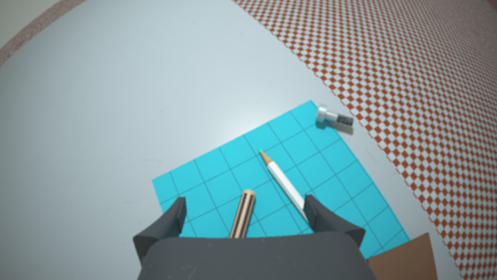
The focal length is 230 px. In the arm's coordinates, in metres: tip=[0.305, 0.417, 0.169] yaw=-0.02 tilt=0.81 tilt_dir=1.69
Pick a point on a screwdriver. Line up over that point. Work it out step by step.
Screwdriver: at (243, 214)
Going straight down, the gripper lands at: (253, 221)
Gap right in the picture ≈ -0.009 m
Gap up in the picture ≈ 0.006 m
Picture right, in the arm's axes = (cos(yaw), sin(yaw)) = (cos(-0.02), sin(-0.02)) = (1.000, -0.020)
Picture up, in the arm's axes = (-sin(yaw), cos(yaw)) = (0.020, 1.000)
Move = gap right * picture right + gap up * picture up = -0.009 * (1.000, -0.020) + 0.006 * (0.020, 1.000) = (-0.009, 0.006) m
New position = tip + move = (0.305, 0.417) + (-0.009, 0.006) = (0.296, 0.423) m
Distance to move = sqrt((-0.009)^2 + 0.006^2) = 0.011 m
Lined up to begin with (within 0.02 m)? 0.011 < 0.02, so yes
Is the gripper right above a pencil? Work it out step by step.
Pencil: at (284, 183)
Going straight down, the gripper lands at: (253, 221)
Gap right in the picture ≈ 0.034 m
Gap up in the picture ≈ 0.037 m
Picture right, in the arm's axes = (cos(yaw), sin(yaw)) = (cos(-0.02), sin(-0.02)) = (1.000, -0.020)
Picture up, in the arm's axes = (-sin(yaw), cos(yaw)) = (0.020, 1.000)
Move = gap right * picture right + gap up * picture up = 0.034 * (1.000, -0.020) + 0.037 * (0.020, 1.000) = (0.035, 0.036) m
New position = tip + move = (0.305, 0.417) + (0.035, 0.036) = (0.340, 0.453) m
Distance to move = sqrt(0.035^2 + 0.036^2) = 0.050 m
Lined up (within 0.02 m)? 0.050 >= 0.02, so no
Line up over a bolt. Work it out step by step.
Bolt: at (332, 116)
Going straight down, the gripper lands at: (253, 221)
Gap right in the picture ≈ 0.101 m
Gap up in the picture ≈ 0.109 m
Picture right, in the arm's axes = (cos(yaw), sin(yaw)) = (cos(-0.02), sin(-0.02)) = (1.000, -0.020)
Picture up, in the arm's axes = (-sin(yaw), cos(yaw)) = (0.020, 1.000)
Move = gap right * picture right + gap up * picture up = 0.101 * (1.000, -0.020) + 0.109 * (0.020, 1.000) = (0.103, 0.107) m
New position = tip + move = (0.305, 0.417) + (0.103, 0.107) = (0.408, 0.524) m
Distance to move = sqrt(0.103^2 + 0.107^2) = 0.149 m
Lined up to begin with (within 0.02 m)? 0.149 >= 0.02, so no
